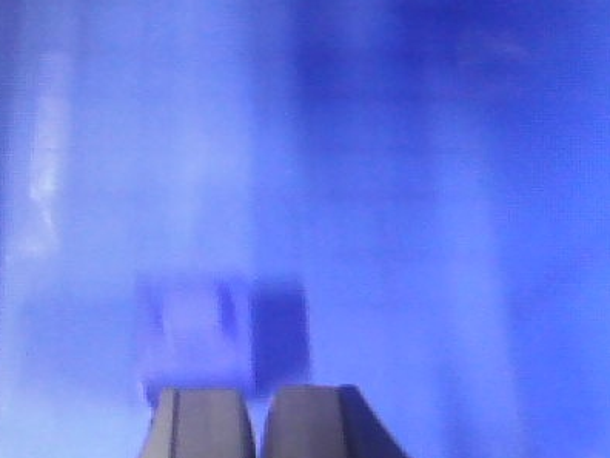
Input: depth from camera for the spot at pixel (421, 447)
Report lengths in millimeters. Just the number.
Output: 332
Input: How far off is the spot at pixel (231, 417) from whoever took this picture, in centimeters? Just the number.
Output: 9.9
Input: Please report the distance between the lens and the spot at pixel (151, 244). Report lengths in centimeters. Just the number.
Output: 38.7
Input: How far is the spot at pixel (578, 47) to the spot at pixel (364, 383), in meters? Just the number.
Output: 0.176
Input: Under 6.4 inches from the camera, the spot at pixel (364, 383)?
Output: No
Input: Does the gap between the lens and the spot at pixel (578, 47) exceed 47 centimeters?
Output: No
